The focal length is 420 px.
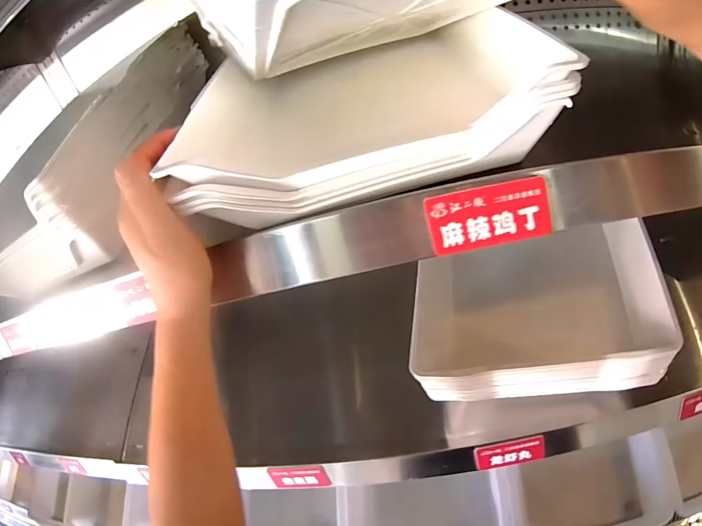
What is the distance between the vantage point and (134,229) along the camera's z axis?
9.29 inches

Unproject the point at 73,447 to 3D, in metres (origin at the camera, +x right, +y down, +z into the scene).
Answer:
(-1.084, 0.668, 1.220)

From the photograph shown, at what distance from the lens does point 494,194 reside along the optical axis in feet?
0.810

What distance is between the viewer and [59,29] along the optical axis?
1.697 ft

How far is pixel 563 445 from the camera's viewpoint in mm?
617

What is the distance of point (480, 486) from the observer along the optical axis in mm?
722

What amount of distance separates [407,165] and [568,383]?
1.010 feet

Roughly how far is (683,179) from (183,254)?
0.458m

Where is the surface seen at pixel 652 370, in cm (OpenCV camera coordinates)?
(29.3, 10.1, 32.0)

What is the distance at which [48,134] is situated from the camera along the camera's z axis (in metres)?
0.517

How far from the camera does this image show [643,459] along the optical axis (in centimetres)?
53.9

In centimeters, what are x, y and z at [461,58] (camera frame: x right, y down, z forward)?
(10.4, -20.5, 36.9)

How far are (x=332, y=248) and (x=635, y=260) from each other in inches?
159.12

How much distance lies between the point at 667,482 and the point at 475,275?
0.511m

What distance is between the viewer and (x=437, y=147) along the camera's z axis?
244 millimetres

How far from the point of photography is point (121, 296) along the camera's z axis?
33.2cm
